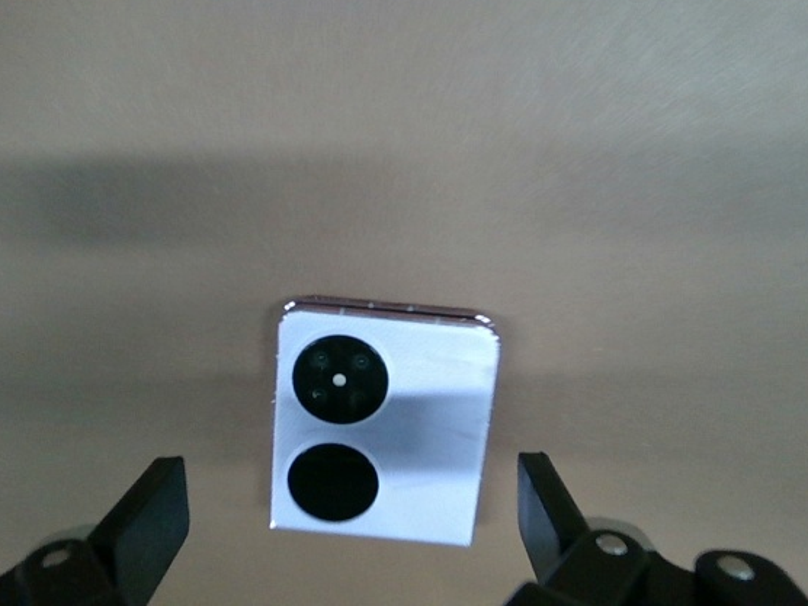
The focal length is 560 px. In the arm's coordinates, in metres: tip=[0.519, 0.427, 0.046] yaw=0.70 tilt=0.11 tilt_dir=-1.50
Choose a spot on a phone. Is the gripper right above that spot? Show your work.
Phone: at (384, 384)
Going straight down, the gripper lands at: (362, 423)
Error right in the picture ≈ 0.007 m
Error up in the picture ≈ 0.013 m
Picture right, in the arm's axes = (cos(yaw), sin(yaw)) = (cos(0.70), sin(0.70)) = (0.765, 0.644)
Picture up, in the arm's axes = (-sin(yaw), cos(yaw)) = (-0.644, 0.765)
Move = error right × picture right + error up × picture up = 0.007 × (0.765, 0.644) + 0.013 × (-0.644, 0.765) = (-0.003, 0.014) m
Goal = tip + move = (0.519, 0.427) + (-0.003, 0.014) = (0.516, 0.441) m
Distance to move = √((-0.003)² + 0.014²) = 0.014 m
Lined up (within 0.02 m)? 0.014 < 0.02, so yes
